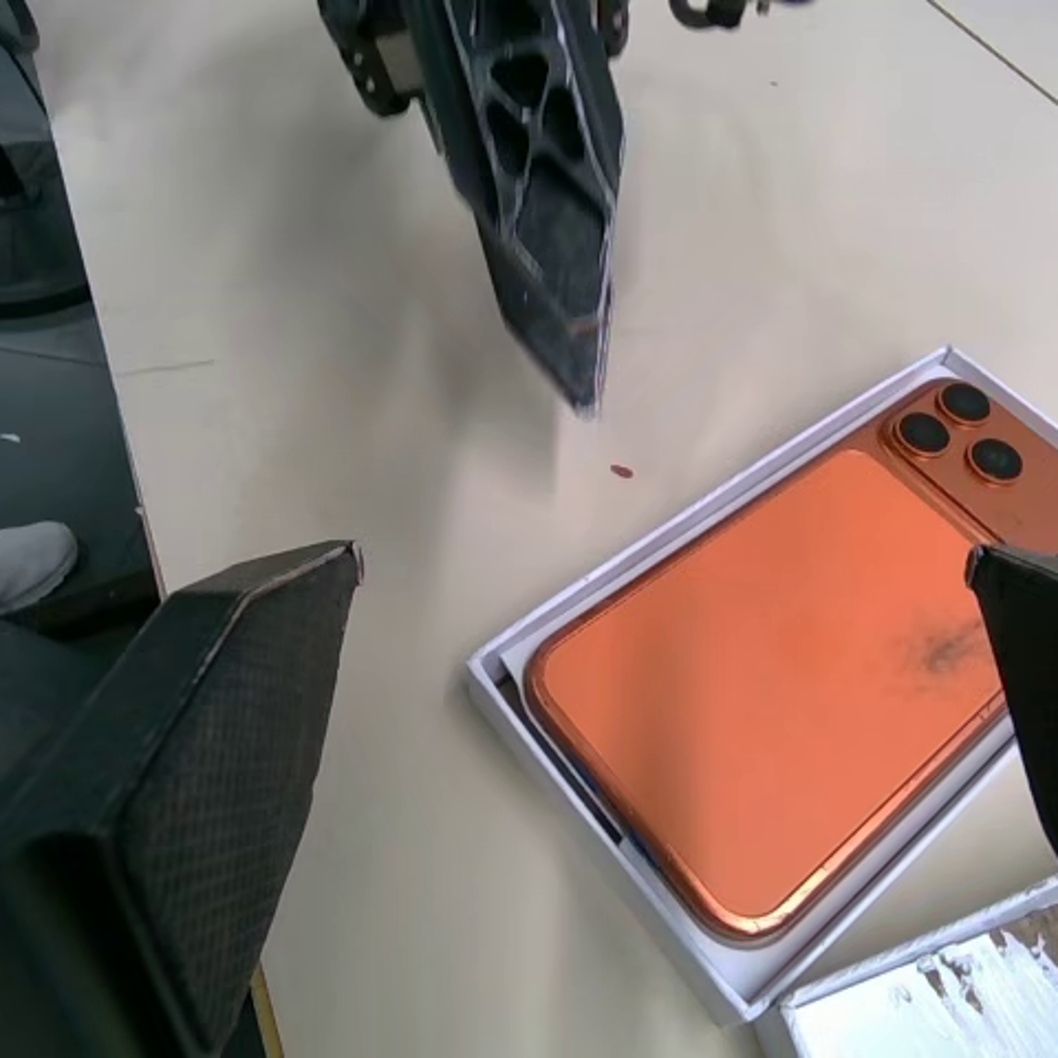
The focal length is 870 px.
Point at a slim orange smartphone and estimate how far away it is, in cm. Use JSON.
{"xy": [768, 695], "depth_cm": 20.5}
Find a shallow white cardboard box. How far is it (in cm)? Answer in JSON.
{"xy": [735, 979], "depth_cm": 17.6}
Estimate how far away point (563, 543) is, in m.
0.24
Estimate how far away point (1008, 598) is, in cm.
9.4
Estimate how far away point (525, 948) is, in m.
0.18
